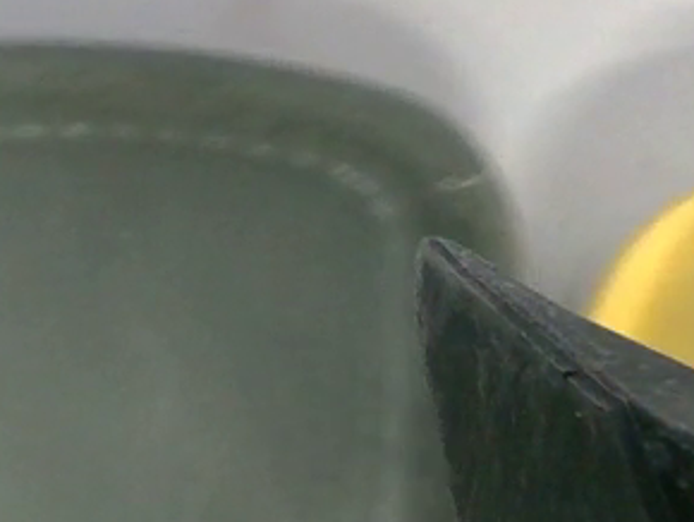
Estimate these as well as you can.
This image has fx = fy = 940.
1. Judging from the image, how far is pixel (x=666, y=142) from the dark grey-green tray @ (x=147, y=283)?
I'd say 21.7 centimeters.
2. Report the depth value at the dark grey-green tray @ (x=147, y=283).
35.1 centimeters or so.
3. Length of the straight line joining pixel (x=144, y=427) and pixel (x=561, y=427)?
26.3 centimeters or so.
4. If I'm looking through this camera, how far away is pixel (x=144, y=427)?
35.5 centimeters, roughly.
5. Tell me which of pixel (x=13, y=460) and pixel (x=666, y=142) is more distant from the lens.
It would be pixel (x=666, y=142).
